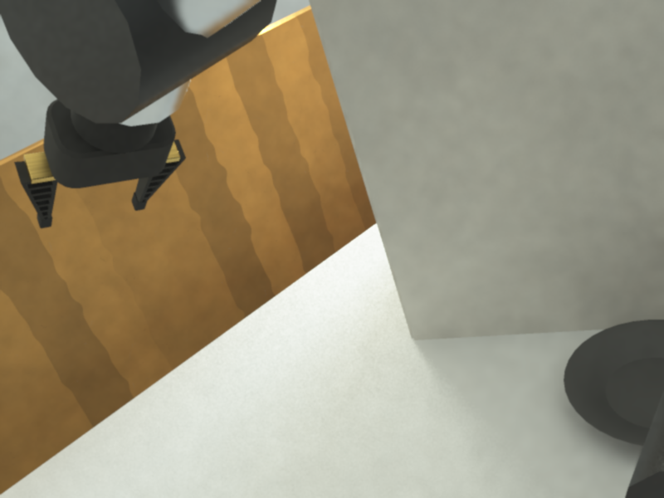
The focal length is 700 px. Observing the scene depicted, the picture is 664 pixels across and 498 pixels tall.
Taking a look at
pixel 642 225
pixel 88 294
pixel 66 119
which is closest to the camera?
pixel 66 119

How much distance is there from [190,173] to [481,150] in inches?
16.52

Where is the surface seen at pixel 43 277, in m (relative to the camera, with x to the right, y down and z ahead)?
(-0.324, 0.032, 0.790)

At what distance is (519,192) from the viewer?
0.593 metres

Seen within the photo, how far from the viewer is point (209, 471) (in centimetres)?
64.8

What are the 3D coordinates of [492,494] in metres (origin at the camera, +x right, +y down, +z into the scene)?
(0.123, 0.188, 0.540)

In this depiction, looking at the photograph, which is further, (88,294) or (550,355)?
(88,294)

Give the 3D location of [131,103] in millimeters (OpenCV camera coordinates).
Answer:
(-102, -74, 357)

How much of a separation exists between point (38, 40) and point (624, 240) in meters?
0.471

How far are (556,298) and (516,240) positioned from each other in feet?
0.239

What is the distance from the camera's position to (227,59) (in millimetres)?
866

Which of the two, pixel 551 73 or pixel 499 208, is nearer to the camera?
pixel 551 73

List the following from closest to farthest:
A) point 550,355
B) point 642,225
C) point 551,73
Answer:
point 551,73, point 642,225, point 550,355

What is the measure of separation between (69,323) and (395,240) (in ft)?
1.362

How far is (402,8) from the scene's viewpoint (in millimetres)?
529

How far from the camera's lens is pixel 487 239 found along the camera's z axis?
2.056 ft

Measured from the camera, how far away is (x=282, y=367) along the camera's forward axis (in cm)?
74.3

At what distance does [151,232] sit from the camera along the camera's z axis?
0.859 m

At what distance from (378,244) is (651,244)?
368 millimetres

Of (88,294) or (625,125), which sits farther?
(88,294)

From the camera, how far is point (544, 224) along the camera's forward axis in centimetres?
60.4

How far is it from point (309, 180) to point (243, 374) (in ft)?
1.111

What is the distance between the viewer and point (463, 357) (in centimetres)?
67.5
